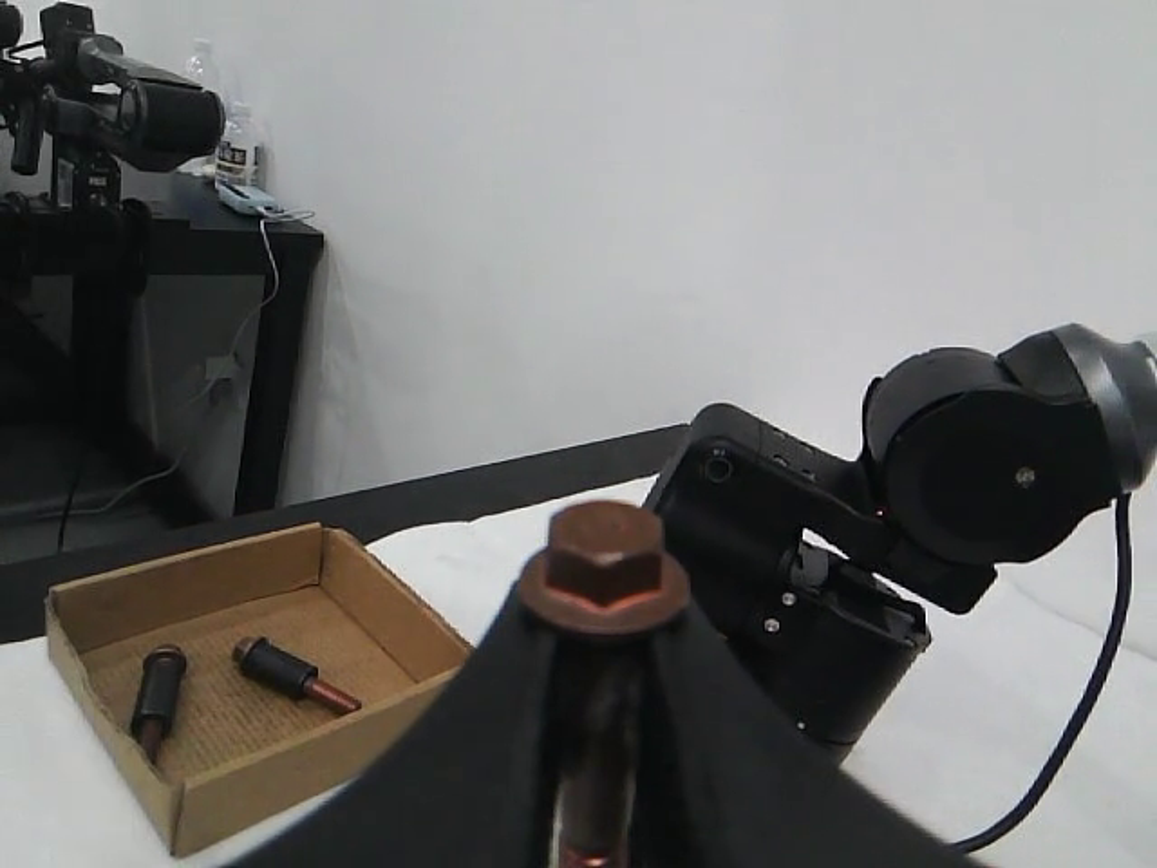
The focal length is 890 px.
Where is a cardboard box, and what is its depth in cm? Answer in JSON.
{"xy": [109, 731], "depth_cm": 39.1}
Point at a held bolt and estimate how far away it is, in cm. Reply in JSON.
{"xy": [604, 566], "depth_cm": 9.7}
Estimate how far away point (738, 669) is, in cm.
9.3
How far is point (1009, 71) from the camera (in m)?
0.637
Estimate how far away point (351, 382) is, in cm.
132.3
